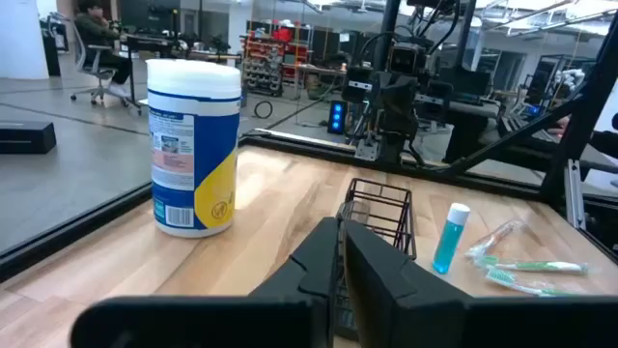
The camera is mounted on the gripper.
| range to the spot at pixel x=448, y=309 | 4 cm |
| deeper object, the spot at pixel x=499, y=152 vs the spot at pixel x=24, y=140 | the spot at pixel x=24, y=140 |
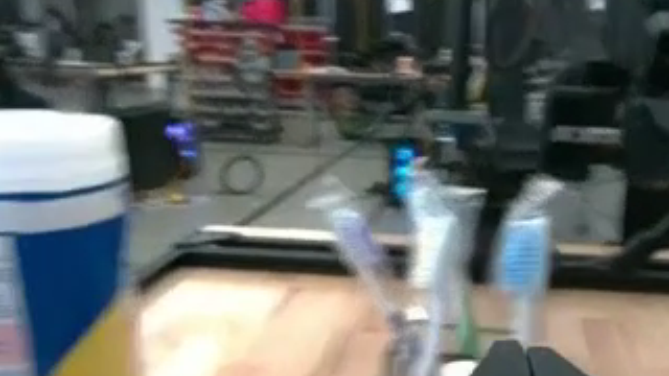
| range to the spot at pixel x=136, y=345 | 43 cm |
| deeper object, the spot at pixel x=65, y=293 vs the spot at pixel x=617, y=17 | the spot at pixel x=617, y=17 |
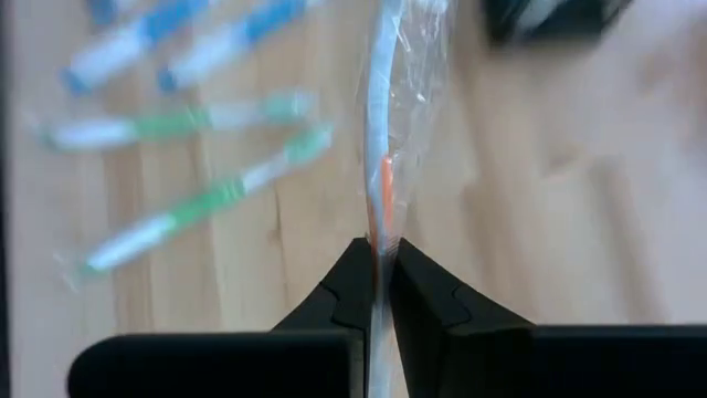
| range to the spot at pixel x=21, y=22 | 27 cm |
